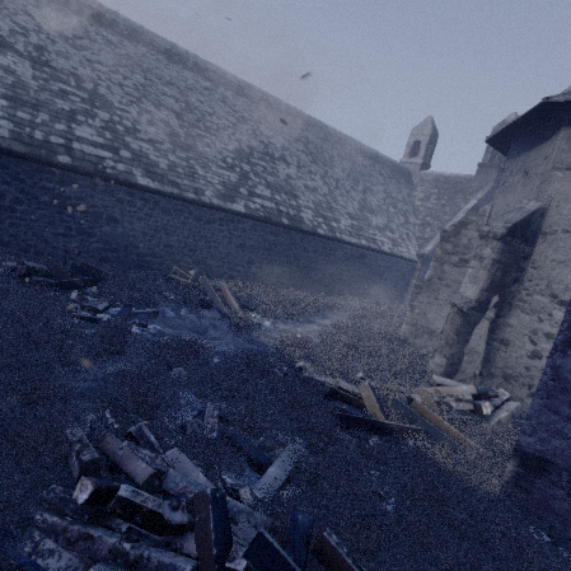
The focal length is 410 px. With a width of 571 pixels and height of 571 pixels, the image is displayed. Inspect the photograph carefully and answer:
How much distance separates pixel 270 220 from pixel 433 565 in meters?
11.7

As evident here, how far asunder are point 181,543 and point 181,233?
1042cm

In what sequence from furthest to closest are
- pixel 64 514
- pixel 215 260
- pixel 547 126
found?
1. pixel 215 260
2. pixel 547 126
3. pixel 64 514

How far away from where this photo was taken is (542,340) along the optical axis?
32.1 ft

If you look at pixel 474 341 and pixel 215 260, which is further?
pixel 215 260

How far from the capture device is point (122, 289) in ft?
32.2

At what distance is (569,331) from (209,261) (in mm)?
10277

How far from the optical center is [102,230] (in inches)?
435

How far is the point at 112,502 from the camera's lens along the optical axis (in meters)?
3.23

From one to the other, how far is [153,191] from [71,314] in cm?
535

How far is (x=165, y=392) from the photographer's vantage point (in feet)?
18.2

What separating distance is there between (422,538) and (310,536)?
1.71 meters

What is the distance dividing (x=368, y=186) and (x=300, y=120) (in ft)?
17.2

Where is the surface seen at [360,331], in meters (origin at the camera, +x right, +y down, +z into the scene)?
(2.32, 1.39, 13.32)

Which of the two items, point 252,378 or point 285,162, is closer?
point 252,378

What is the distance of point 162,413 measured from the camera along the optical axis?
5.27 meters

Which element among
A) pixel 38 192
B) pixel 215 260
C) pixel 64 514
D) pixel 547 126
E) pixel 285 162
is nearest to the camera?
pixel 64 514

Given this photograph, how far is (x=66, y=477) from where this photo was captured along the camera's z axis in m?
3.80

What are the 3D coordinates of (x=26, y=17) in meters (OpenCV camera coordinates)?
(-8.13, -8.41, 11.49)

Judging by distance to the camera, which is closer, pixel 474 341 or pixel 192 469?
pixel 192 469

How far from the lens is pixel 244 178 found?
1493 centimetres

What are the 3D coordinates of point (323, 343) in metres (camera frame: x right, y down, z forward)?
(0.90, 1.41, 10.39)

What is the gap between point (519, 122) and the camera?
11142 millimetres
